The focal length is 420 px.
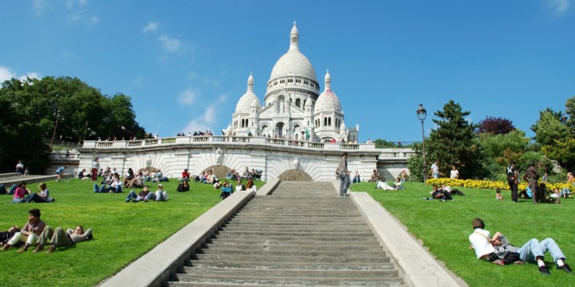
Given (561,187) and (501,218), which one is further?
(561,187)

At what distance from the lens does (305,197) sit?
52.5 feet

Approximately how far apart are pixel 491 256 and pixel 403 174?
21.0 meters

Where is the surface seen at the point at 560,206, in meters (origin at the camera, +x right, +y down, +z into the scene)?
(9.17, 2.11, 14.10)

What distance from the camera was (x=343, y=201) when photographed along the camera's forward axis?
14.9 m

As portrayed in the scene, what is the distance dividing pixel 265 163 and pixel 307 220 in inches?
696

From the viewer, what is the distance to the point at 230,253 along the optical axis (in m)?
9.07

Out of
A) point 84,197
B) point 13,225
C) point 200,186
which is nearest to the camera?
point 13,225

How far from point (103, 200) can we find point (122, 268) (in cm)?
920

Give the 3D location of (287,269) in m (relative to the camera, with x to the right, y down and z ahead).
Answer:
(0.01, 2.37, 7.85)

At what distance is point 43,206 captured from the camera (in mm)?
13742

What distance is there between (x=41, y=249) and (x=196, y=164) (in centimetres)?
2097

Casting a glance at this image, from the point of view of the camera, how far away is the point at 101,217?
11898 mm

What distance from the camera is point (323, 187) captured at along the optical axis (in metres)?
21.1

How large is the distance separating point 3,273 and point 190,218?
196 inches

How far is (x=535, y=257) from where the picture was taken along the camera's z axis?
24.3ft

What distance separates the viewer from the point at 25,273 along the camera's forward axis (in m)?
7.17

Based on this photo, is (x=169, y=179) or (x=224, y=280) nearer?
(x=224, y=280)

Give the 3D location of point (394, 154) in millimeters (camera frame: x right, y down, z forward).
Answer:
(8408, 844, 32812)

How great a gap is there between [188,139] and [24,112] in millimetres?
21857

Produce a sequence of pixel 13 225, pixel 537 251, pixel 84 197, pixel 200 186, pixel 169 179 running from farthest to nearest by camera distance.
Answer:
pixel 169 179 → pixel 200 186 → pixel 84 197 → pixel 13 225 → pixel 537 251

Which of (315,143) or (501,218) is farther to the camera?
(315,143)

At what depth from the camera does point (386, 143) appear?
66.4m
